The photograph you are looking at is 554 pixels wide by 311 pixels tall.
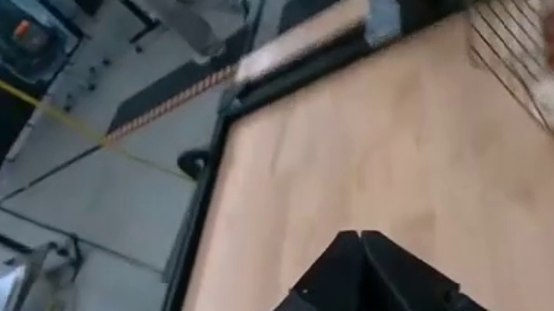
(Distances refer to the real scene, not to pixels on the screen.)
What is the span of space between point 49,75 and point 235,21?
2756mm

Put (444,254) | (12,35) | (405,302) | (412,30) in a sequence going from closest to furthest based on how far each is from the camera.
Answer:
(405,302)
(444,254)
(412,30)
(12,35)

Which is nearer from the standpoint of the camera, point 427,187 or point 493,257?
point 493,257

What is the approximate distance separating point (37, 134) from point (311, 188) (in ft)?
17.940

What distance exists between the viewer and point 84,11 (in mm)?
5956

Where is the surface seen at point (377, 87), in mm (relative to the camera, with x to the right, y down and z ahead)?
(135, -91, 630)

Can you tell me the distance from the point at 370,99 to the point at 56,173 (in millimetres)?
4082

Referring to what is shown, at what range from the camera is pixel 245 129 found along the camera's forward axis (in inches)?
31.01

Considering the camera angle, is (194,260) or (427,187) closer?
(427,187)

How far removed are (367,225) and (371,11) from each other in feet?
1.196

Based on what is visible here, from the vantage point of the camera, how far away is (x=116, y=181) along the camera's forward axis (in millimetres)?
3299

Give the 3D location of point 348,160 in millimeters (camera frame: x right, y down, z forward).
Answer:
(88, 7, 580)

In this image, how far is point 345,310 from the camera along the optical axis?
67 mm

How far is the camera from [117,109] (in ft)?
14.033

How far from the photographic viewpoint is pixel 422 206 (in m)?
0.464

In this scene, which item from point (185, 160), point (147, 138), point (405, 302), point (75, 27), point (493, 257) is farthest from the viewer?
point (75, 27)

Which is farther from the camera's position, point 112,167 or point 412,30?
point 112,167

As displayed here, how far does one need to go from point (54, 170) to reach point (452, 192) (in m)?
4.340

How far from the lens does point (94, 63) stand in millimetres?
5693

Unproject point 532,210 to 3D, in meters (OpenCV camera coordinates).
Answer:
(0.219, 0.047, 0.385)

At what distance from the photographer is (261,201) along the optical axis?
0.645 m

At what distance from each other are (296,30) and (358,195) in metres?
0.438

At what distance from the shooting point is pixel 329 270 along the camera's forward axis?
8.2 centimetres
